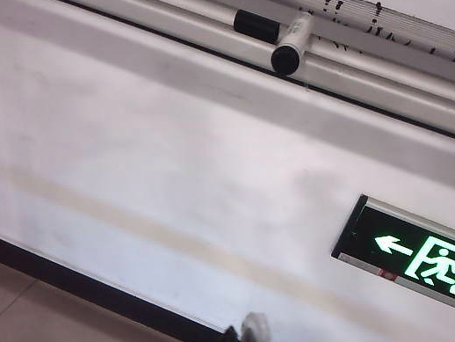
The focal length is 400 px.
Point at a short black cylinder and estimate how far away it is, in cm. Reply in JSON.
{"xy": [256, 25], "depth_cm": 28.9}
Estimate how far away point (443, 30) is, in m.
0.287
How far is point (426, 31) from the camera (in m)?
0.289
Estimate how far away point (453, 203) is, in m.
0.534
